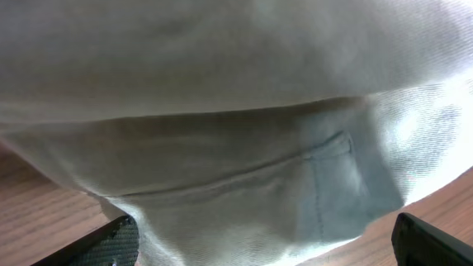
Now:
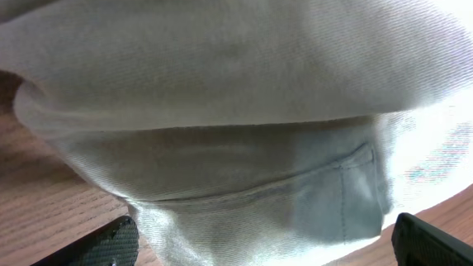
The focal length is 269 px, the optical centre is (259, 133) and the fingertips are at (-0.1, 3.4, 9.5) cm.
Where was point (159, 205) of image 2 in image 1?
[125, 200]
